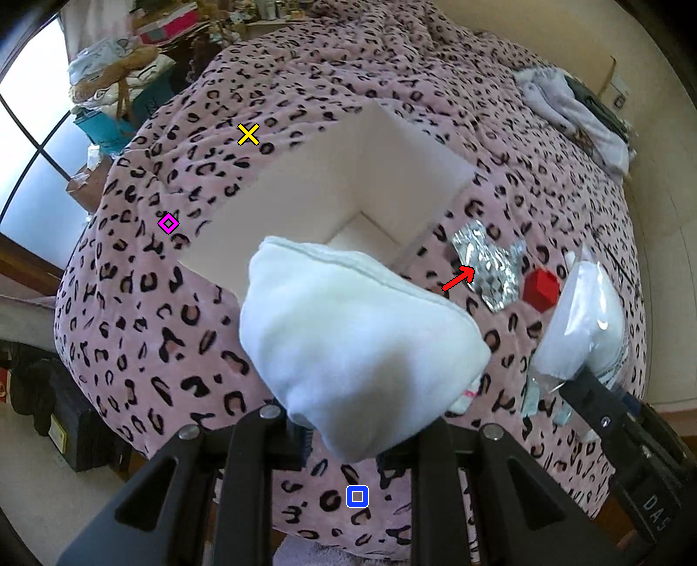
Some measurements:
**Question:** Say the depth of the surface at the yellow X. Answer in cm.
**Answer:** 42.9

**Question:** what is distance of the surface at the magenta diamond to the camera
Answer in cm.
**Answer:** 36.2

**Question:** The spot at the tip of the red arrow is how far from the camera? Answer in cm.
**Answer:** 35.0

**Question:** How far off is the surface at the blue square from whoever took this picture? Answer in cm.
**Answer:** 28.3

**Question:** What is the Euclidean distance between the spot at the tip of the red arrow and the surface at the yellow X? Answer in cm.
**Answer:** 45.9

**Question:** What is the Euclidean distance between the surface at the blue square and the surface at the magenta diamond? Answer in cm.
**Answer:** 49.8

